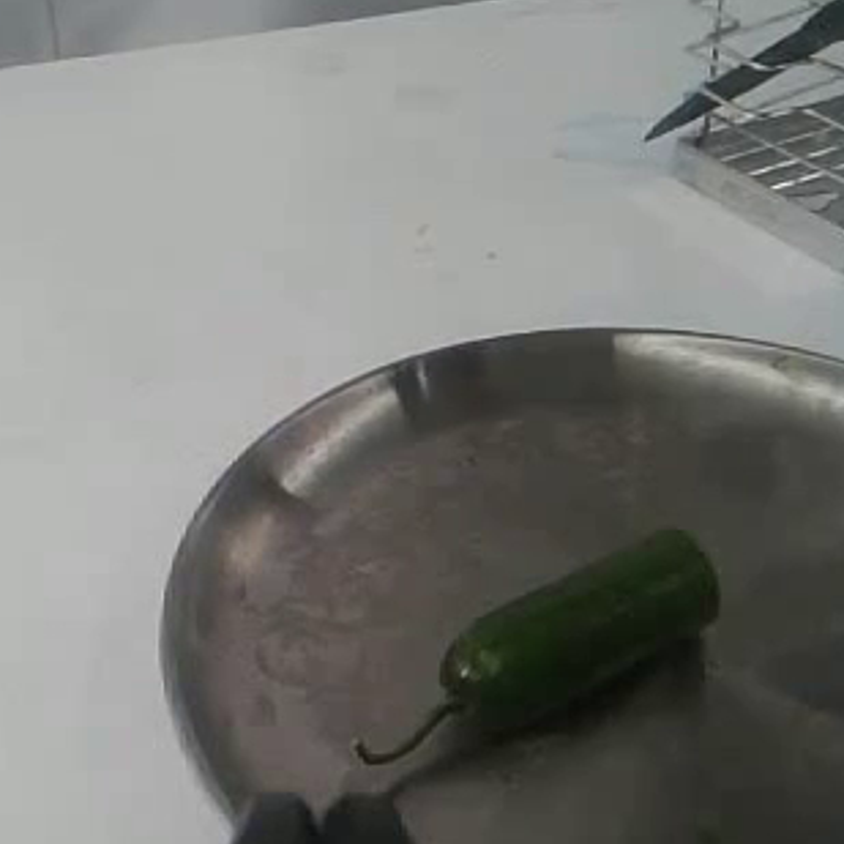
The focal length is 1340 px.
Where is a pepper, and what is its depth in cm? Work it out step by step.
Location: (558, 643)
Opposite edges: (507, 606), (559, 708)
Size in pixels = sqrt((559 - 507)^2 + (708 - 606)^2) = 114 px
Physical size: about 2.6 cm
Depth = focal length * physical size / size in pixels = 1340 * 2.6 / 114 = 30.6 cm
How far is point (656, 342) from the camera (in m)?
0.419
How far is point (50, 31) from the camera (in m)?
0.725
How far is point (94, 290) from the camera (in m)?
0.504
